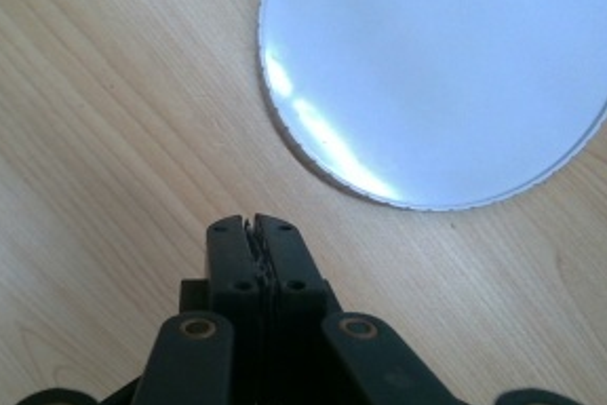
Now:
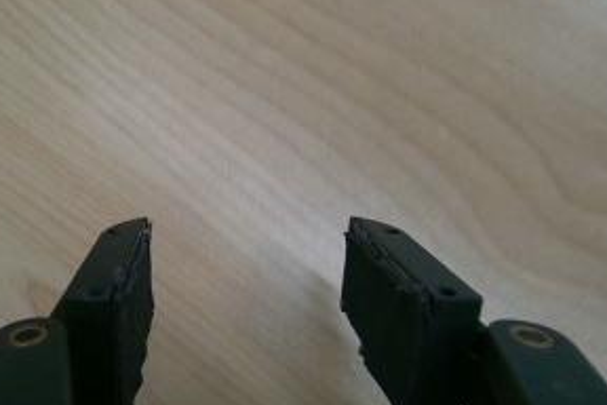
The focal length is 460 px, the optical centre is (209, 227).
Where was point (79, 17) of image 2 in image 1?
[138, 246]
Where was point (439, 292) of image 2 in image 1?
on the gripper
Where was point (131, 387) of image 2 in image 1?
on the gripper
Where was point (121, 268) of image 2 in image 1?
on the gripper
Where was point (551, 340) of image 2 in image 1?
on the gripper
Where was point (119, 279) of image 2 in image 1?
on the gripper
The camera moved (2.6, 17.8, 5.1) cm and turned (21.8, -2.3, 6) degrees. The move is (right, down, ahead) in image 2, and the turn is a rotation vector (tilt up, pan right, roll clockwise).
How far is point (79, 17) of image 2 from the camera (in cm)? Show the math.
Match in image 1: (138, 246)
Lens distortion: small
Without the rotation = (138, 246) rotated by (-21.8, 2.3, -6) degrees = (163, 440)
Disparity in y = 440 - 17 = 423 px
Pixels from centre = 440 - 227 = 213 px
Depth = (focal length * move down - pixels from centre * move ahead) / disparity = (460 * 17.8 - 213 * 5.1) / 423 = (8188 - 1086.3) / 423 = 7101.7 / 423 = 16.8 cm
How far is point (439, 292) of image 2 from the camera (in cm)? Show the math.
Match in image 1: it moves with the camera, so can't triangulate
Estimated depth: about 7.2 cm
